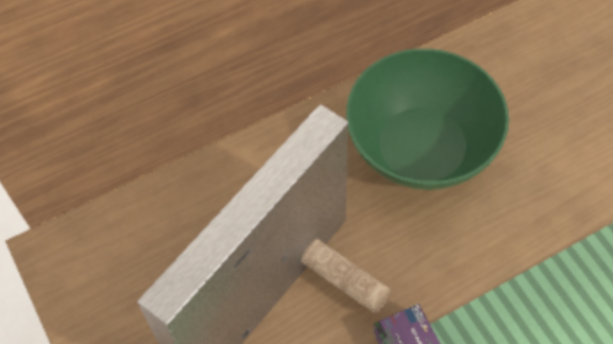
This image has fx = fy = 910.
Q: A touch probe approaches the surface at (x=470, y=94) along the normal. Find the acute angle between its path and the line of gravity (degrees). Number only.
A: 59
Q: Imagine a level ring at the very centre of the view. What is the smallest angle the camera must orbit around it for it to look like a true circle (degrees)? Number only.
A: 30
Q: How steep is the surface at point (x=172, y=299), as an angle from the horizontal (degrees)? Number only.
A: 1
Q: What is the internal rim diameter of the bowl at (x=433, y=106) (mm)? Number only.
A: 123
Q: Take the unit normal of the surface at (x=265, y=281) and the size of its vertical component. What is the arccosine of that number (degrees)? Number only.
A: 90
